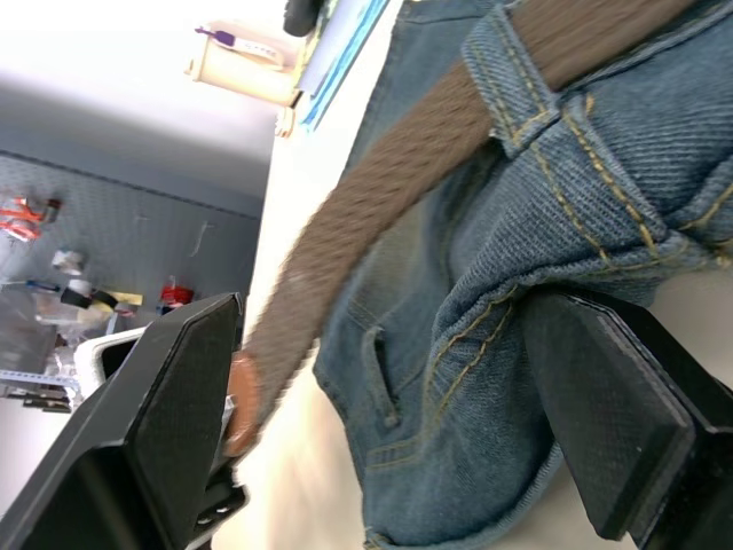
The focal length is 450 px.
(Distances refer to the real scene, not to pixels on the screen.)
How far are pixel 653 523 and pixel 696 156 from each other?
56 millimetres

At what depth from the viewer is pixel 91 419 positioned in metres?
0.06

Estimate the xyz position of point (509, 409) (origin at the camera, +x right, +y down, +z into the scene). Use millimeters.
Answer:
(35, 33, 109)

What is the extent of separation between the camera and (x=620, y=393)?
2.54 inches

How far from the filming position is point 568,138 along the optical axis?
0.277 feet

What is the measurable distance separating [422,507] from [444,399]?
0.05 meters

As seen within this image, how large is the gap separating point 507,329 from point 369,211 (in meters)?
0.05

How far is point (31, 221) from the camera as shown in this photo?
102.2 cm

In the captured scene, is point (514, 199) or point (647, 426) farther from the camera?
point (514, 199)

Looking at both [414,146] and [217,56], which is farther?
[217,56]

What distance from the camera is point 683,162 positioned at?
71mm

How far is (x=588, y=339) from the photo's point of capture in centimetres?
7.2

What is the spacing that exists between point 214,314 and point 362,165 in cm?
6.4

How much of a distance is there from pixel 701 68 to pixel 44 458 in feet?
0.39

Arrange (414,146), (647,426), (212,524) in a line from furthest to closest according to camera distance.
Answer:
(212,524) → (414,146) → (647,426)

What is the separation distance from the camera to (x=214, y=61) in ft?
2.37

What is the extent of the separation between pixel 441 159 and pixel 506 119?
0.067 feet

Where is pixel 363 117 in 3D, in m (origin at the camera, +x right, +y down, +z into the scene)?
(0.000, -0.147, 0.426)

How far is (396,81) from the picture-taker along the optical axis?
37.3 centimetres

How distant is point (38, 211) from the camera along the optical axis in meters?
1.00

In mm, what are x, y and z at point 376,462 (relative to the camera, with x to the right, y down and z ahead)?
(6, 97, 229)

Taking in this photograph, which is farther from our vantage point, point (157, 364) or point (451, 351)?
point (451, 351)

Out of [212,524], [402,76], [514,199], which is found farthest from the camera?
[402,76]
